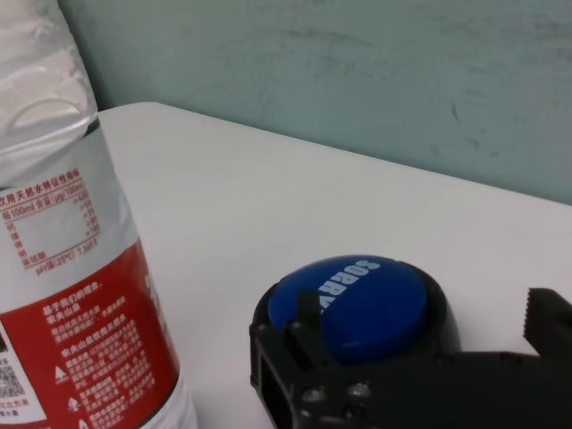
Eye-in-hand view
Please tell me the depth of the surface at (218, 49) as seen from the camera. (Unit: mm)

approximately 636 mm

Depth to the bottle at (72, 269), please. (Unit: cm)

approximately 14.1 cm

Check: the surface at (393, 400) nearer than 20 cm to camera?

yep

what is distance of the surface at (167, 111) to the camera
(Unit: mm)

approximately 620 mm

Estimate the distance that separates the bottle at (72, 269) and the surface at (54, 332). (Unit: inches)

approximately 0.7 in

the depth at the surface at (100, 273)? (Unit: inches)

approximately 5.8 in

